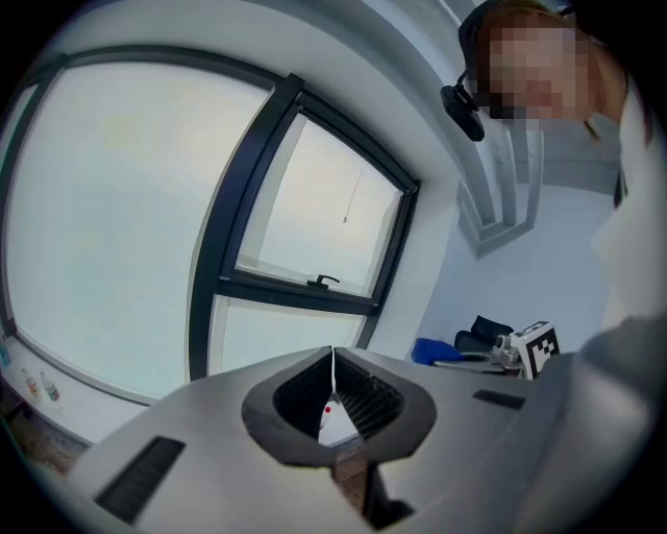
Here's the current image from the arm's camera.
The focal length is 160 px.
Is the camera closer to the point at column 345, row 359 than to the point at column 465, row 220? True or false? true
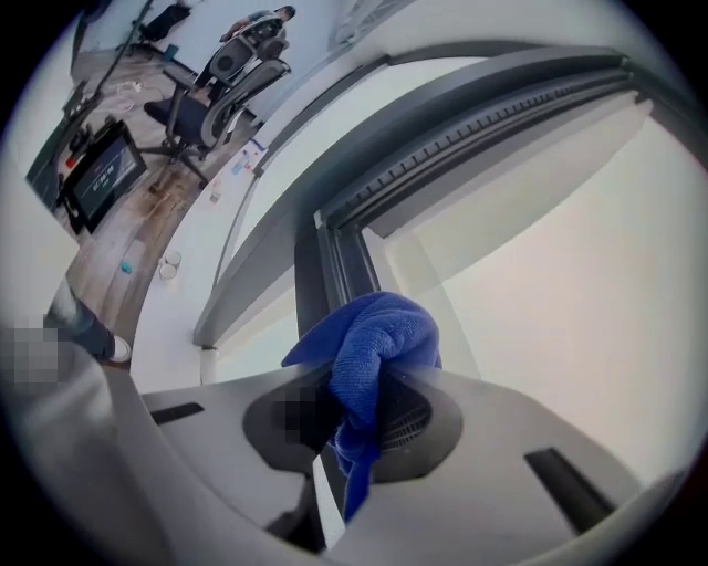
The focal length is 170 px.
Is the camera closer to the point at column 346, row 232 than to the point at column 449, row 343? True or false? false
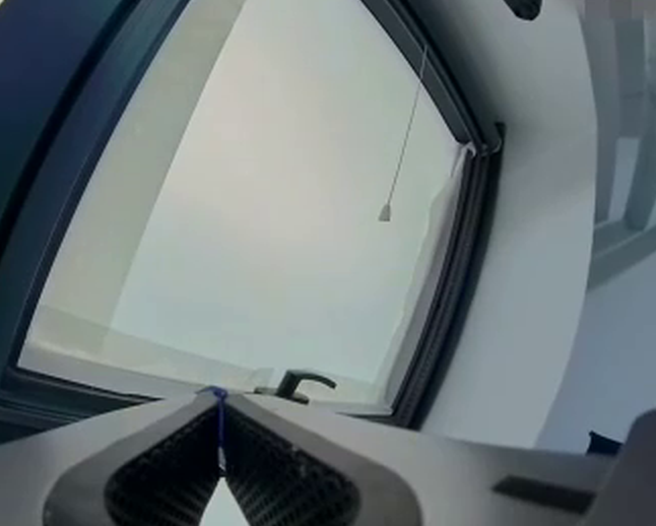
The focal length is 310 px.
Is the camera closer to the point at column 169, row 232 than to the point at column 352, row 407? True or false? true
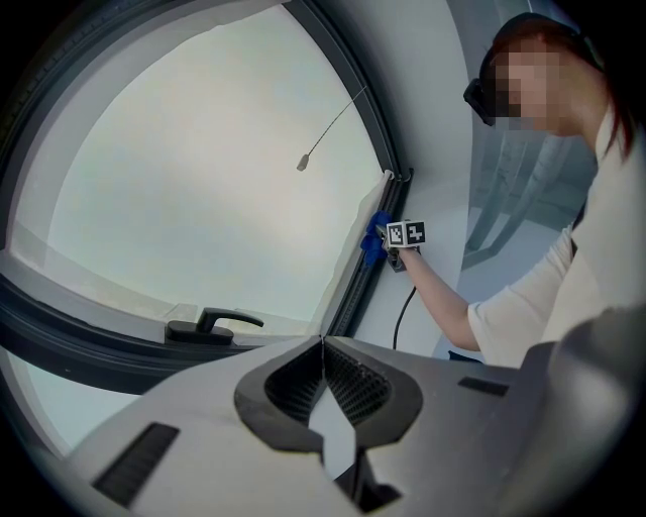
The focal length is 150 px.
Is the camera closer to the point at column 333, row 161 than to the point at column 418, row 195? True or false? true
